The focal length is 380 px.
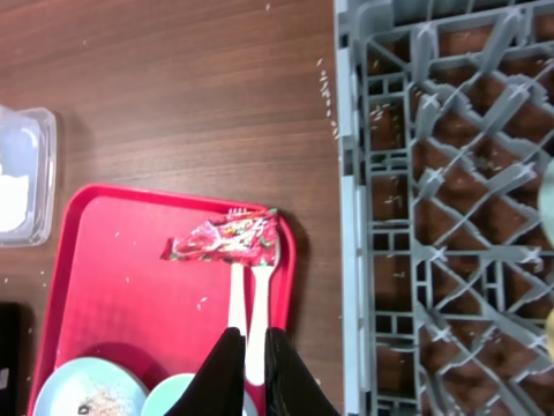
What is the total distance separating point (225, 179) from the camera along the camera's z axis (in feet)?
1.330

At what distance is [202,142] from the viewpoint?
419 millimetres

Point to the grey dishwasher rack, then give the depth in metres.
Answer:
(395, 231), 0.335 metres

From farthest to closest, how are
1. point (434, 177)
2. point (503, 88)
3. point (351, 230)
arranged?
point (503, 88) → point (434, 177) → point (351, 230)

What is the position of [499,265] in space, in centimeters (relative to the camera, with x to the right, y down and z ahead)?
(17.7, 4.6, 30.9)

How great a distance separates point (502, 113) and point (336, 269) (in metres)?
0.187

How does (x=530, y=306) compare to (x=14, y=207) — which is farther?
(x=14, y=207)

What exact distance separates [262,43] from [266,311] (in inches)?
11.25

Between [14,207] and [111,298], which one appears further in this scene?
[14,207]

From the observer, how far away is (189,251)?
15.76 inches

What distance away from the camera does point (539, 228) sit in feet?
1.008

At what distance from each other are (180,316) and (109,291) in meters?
0.101

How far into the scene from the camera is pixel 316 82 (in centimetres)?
38.6

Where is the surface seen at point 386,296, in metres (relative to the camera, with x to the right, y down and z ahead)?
(0.097, 0.079, 0.342)

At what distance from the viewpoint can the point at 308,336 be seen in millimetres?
360

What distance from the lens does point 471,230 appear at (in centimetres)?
31.9

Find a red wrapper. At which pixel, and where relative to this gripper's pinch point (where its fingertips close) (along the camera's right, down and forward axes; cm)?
(227, 240), offset (-4.4, -0.1, 28.5)

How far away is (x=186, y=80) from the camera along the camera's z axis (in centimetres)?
43.5

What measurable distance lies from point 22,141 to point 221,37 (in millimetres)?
316
